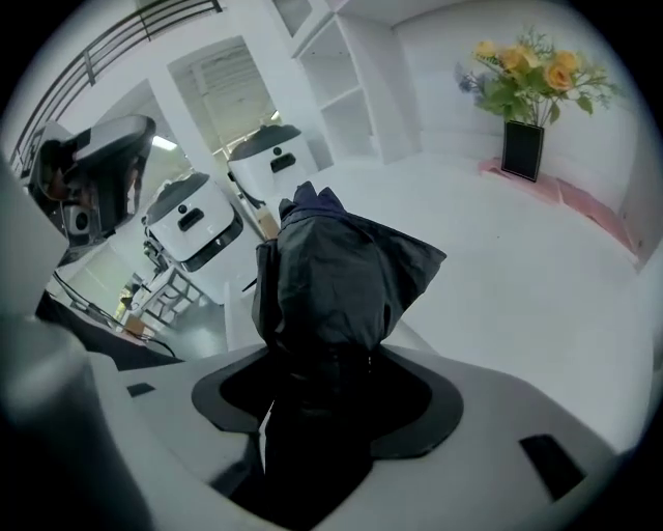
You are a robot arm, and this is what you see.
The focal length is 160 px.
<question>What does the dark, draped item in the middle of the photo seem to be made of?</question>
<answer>It seems to be made of thin, black, slightly shiny fabric.</answer>
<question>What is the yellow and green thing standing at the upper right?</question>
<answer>It is a bouquet of yellow flowers with green leaves in a vase.</answer>
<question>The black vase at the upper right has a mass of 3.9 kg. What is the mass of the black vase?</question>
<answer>3.9 kg</answer>
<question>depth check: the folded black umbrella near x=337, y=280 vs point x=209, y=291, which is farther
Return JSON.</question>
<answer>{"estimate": "point x=209, y=291"}</answer>
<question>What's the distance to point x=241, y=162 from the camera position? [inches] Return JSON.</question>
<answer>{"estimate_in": 29.7}</answer>
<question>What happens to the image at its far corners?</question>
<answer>The corners fade to black, as with a wide fisheye lens.</answer>
